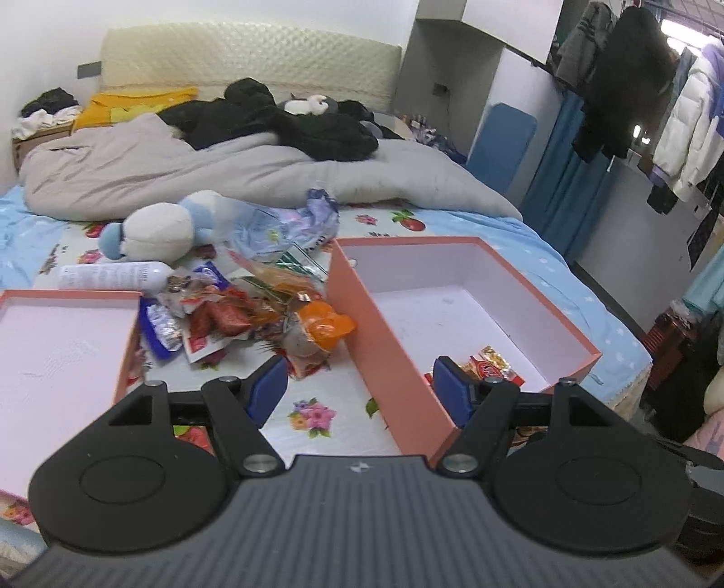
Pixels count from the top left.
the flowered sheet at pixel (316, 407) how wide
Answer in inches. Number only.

2.0

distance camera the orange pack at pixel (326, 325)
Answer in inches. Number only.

18.1

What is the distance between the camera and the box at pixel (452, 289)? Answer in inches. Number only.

26.8

